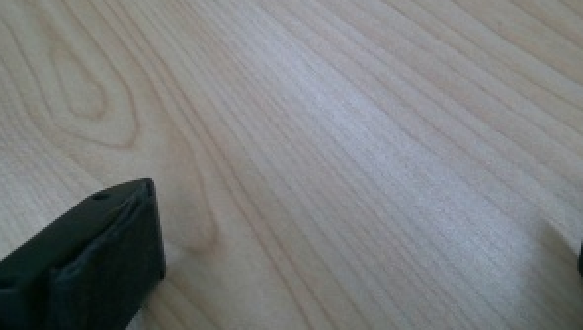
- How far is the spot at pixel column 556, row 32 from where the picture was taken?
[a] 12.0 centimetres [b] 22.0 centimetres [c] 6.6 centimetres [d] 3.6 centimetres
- a
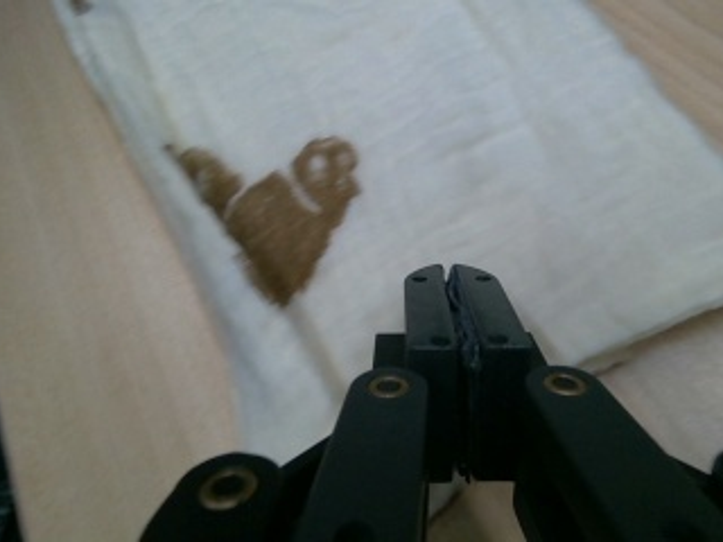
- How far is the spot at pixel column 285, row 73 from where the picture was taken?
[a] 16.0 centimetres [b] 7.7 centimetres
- a
